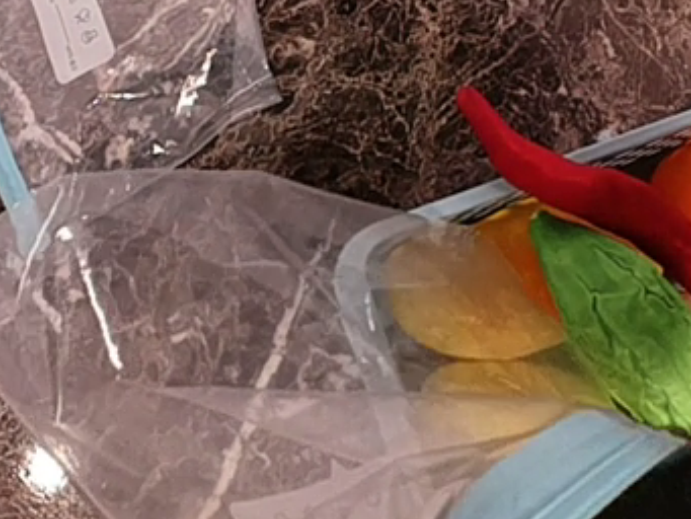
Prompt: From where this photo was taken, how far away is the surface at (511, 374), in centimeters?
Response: 24.9 cm

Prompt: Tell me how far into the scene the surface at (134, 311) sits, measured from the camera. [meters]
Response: 0.289 m

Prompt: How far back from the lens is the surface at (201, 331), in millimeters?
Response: 295 mm

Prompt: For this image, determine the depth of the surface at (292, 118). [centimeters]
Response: 29.6 cm

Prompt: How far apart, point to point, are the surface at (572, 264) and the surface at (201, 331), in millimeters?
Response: 158 mm

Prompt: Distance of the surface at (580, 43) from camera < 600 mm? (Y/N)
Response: Y

